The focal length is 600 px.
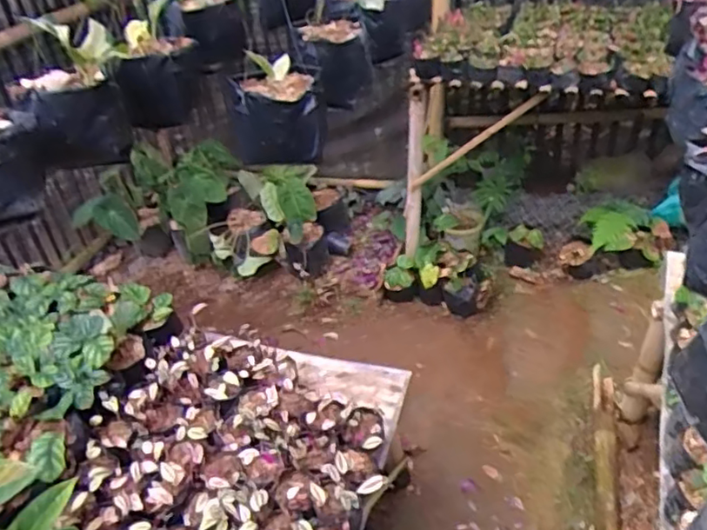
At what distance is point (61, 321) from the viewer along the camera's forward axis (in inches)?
74.88

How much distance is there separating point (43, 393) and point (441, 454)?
1397 millimetres

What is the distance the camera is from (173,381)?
1774 millimetres

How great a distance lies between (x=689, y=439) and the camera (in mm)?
1138

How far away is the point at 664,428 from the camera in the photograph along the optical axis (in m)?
1.250

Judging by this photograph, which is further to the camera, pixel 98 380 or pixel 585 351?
pixel 585 351

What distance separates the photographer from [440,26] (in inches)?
100.74

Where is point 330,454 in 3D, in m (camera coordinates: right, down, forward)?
(-0.057, 0.489, 1.551)

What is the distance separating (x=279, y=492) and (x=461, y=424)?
106.2 centimetres

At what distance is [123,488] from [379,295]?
1668 mm

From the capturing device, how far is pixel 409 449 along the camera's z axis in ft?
7.281

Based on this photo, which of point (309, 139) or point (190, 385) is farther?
point (190, 385)

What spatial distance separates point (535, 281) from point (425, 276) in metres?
0.528

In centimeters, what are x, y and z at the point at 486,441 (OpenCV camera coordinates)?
(50.1, 66.3, 223.8)

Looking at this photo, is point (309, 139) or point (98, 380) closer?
point (309, 139)

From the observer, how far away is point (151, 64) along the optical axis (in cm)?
105.2

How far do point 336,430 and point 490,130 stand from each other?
152.3 cm

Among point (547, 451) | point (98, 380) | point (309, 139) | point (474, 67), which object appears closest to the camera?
point (309, 139)

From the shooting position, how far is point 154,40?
3.604 ft

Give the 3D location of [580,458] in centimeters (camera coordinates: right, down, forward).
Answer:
(73.9, 62.8, 193.3)

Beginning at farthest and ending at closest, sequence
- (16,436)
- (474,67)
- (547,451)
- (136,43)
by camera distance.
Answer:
(474,67) → (547,451) → (16,436) → (136,43)

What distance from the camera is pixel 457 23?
8.556 ft

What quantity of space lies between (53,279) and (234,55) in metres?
1.317
